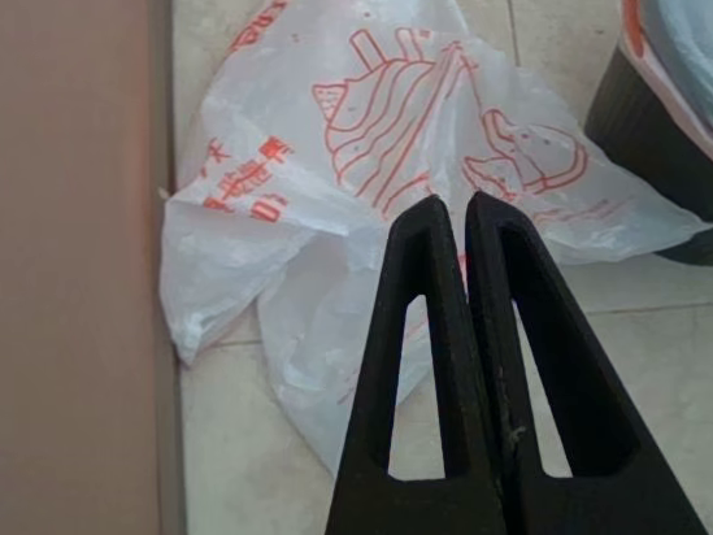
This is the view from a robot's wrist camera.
Question: Does the new bag at [362, 133] lie farther from the camera than the black bin at [661, 164]?
Answer: yes

Question: distance the black bin at [661, 164] and the new bag at [362, 133]
Measure in millimeters. No need to be exact.
Answer: 224

Question: What depth does the camera see the point at [426, 179] at, in millimeters? No need to be exact.
Answer: 644

